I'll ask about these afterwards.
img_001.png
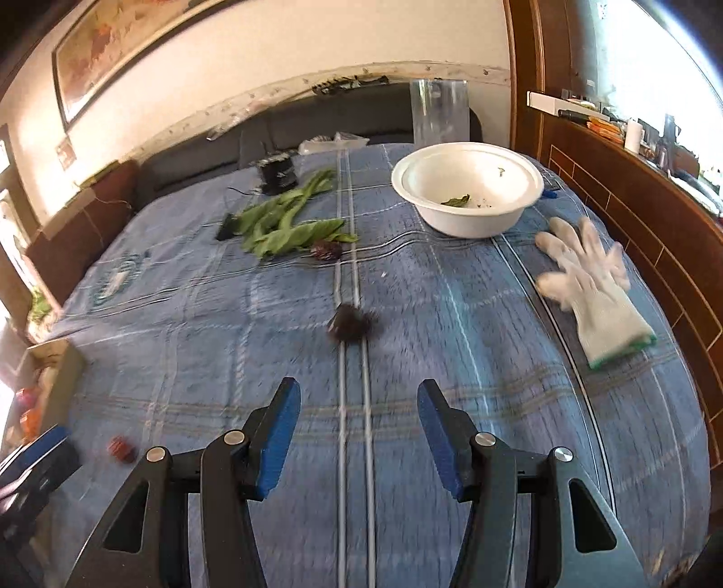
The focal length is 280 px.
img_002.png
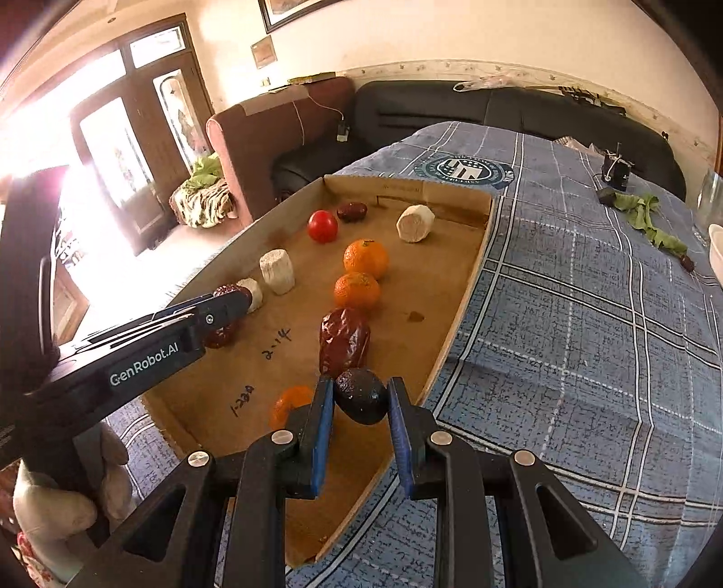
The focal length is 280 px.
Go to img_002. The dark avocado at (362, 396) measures 2.6 cm across.
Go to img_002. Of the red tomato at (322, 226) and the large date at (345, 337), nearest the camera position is the large date.
